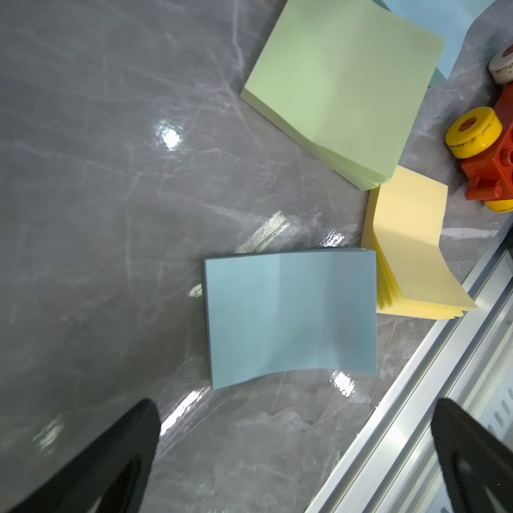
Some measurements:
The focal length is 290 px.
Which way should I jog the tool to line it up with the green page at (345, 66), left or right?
right
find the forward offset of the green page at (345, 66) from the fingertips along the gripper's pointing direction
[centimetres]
roughly 9.7 centimetres
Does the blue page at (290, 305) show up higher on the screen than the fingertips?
yes
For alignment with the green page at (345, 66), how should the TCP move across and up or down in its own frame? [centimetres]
right 2.3 centimetres / up 10.0 centimetres
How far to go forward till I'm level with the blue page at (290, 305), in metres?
roughly 0.045 metres
